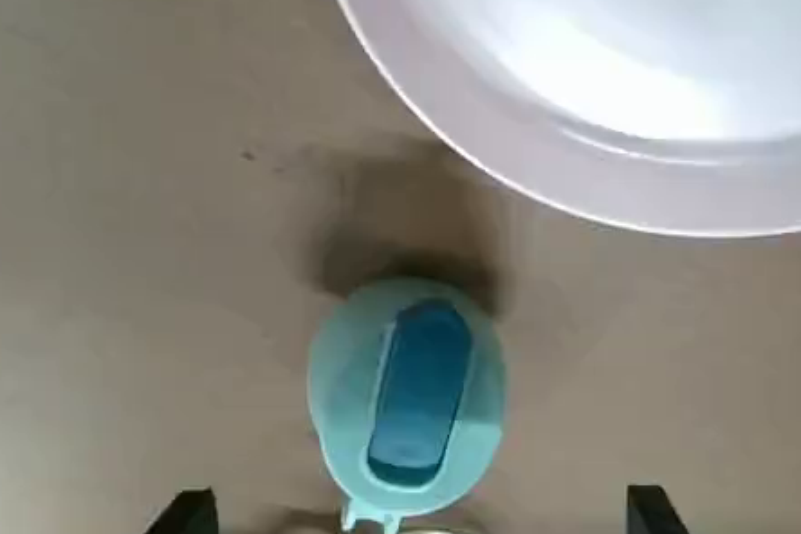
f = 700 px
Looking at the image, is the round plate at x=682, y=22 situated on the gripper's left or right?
right
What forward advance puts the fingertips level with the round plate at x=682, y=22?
approx. 0.021 meters
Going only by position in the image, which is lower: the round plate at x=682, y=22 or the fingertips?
the fingertips
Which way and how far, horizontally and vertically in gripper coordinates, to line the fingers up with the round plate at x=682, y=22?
right 0.059 meters, then up 0.107 meters
